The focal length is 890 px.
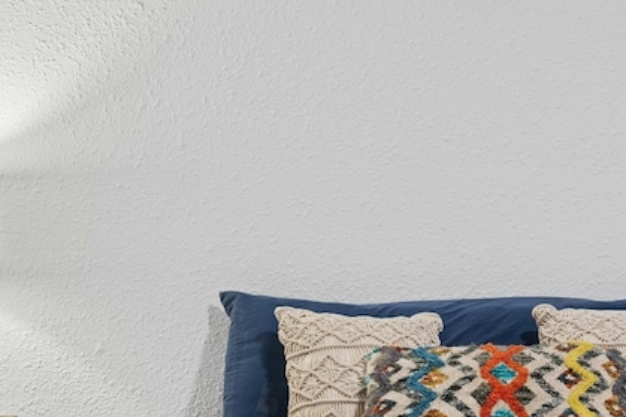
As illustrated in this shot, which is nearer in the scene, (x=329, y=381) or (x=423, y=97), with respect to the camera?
(x=329, y=381)

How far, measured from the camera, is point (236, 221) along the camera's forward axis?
2305 millimetres

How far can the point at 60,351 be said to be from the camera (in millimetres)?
2294

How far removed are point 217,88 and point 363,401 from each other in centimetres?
96

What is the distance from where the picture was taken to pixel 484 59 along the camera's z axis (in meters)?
2.34

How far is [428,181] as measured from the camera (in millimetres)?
2310

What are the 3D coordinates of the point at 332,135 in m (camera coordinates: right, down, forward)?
(0.05, -0.19, 2.32)

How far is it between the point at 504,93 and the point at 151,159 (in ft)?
3.07

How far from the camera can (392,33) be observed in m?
2.34

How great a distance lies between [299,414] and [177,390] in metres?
0.57

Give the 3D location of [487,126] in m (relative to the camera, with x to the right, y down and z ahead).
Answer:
(0.46, -0.21, 2.32)

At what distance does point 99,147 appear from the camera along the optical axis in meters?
2.33

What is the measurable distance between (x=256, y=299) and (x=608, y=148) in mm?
1002

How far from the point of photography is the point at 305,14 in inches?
92.3

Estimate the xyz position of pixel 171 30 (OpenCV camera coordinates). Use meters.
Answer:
(-0.37, -0.47, 2.35)

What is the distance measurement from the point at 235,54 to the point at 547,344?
1.09 metres

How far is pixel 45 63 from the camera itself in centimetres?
235

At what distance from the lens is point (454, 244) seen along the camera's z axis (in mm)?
2296

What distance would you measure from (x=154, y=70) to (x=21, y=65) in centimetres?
35

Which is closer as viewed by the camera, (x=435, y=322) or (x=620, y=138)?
(x=435, y=322)

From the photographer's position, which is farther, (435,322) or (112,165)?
(112,165)
